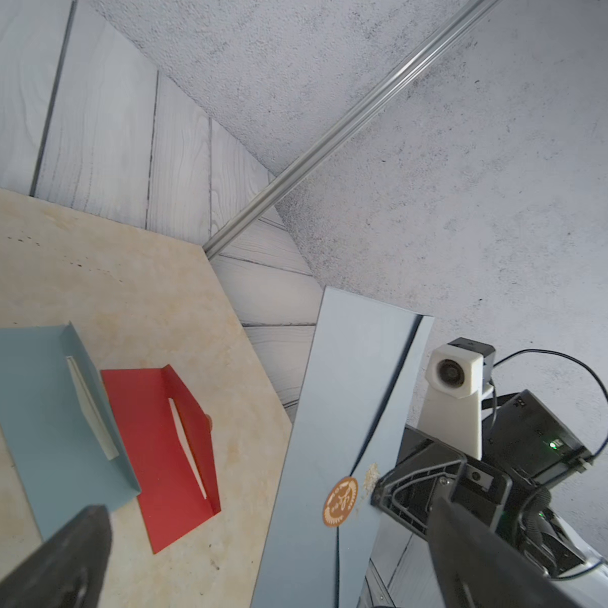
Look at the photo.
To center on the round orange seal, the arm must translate right.
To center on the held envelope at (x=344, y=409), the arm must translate right.
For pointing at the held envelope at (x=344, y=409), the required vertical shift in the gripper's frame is down.
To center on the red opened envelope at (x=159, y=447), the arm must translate left.
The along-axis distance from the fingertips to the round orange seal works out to 6.7 cm.
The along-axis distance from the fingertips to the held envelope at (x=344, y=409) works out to 7.6 cm.
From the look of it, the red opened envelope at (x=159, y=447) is 46.2 cm from the camera.
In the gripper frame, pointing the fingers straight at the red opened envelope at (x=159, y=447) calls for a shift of 14.0 cm left and 26.3 cm down.
